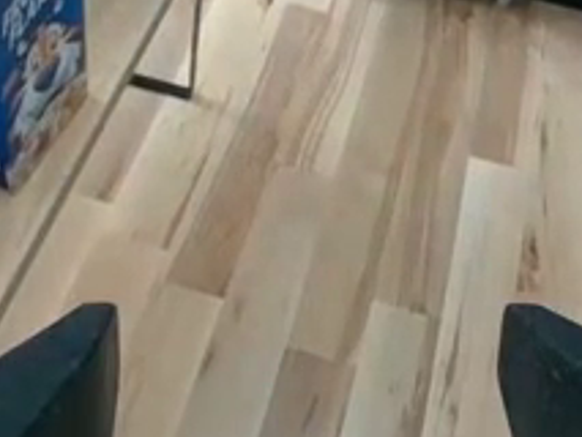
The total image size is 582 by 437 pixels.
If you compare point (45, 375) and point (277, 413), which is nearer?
point (45, 375)

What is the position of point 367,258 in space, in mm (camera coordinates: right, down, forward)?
(49, 25, 583)

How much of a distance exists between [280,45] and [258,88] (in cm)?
5.4

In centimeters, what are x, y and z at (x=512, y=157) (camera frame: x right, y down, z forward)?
(16.0, -4.6, 65.7)

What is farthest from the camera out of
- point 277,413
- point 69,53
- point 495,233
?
point 495,233

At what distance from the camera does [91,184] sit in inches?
23.12

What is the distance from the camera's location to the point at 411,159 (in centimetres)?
64.1

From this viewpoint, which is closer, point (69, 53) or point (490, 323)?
point (69, 53)

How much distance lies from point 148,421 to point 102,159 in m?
0.195

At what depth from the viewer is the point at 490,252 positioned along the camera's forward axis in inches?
23.64

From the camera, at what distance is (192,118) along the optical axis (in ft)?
2.087

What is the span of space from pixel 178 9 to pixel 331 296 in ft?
0.930

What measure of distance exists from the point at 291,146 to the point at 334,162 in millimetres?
33

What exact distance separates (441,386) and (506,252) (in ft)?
0.382

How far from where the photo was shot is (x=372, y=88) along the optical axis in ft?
2.230

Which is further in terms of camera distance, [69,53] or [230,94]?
[230,94]

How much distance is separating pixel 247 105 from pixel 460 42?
0.642 ft

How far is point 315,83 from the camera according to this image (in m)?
0.675

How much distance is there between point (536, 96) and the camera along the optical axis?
700 mm

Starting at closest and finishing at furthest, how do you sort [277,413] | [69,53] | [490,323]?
1. [69,53]
2. [277,413]
3. [490,323]

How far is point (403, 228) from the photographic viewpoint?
0.602 meters

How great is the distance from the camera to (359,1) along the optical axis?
2.436ft

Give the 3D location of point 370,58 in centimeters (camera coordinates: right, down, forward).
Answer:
(6.1, -12.7, 70.1)
